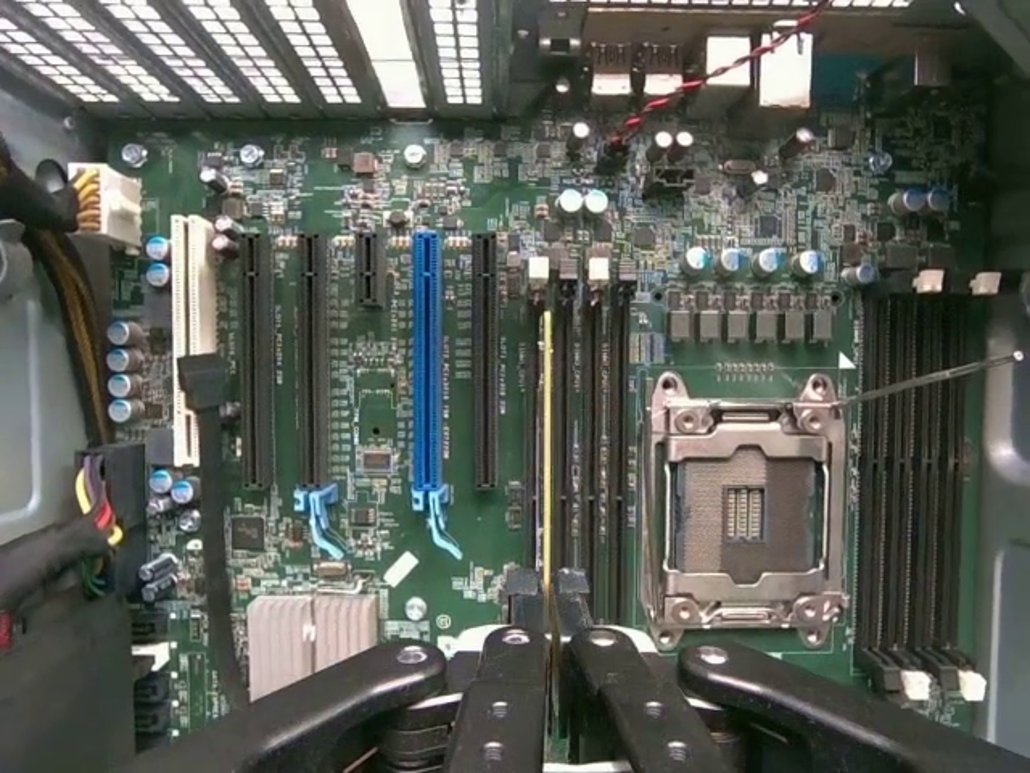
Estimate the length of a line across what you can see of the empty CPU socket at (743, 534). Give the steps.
Physical size ≈ 8.3 cm
Edges: (742, 626), (745, 401)
Size in pixels = √((745 − 742)² + (626 − 401)²) = 225 px
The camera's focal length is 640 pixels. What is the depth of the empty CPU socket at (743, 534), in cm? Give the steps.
Depth = focal length × physical size / size in pixels = 640 × 8.3 / 225 = 23.6 cm
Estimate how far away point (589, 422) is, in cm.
23.0
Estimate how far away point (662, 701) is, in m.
0.087
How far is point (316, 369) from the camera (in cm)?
22.2
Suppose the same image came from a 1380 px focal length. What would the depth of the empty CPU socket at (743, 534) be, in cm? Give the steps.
Depth = focal length × physical size / size in pixels = 1380 × 8.3 / 225 = 50.9 cm
